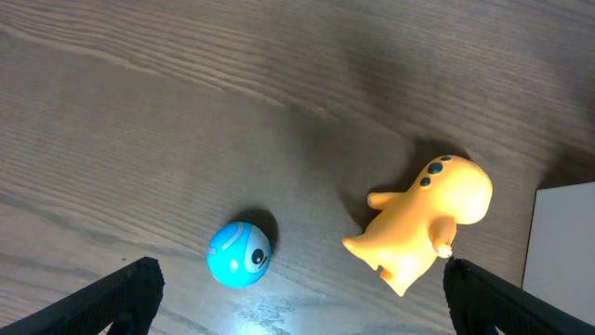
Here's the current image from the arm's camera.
1. Let me know whether the blue ball exceeds 0.02 metres in width. Answer yes or no.
Yes
